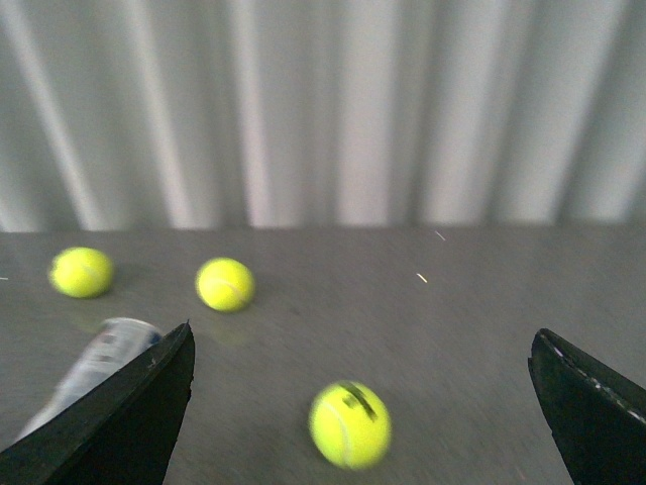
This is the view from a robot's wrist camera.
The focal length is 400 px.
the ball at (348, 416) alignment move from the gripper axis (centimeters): right by 1.2 / down by 21.2
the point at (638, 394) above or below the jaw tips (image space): below
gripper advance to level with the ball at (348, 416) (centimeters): 13.7
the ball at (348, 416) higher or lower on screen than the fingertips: lower
